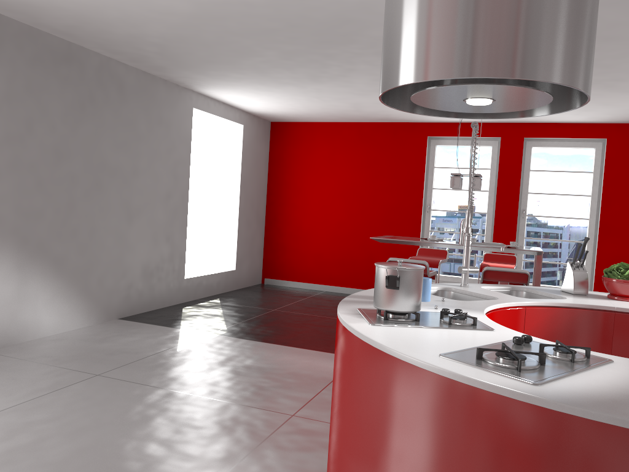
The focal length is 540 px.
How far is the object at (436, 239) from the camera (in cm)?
618.1
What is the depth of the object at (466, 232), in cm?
579.9
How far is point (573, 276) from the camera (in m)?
3.089
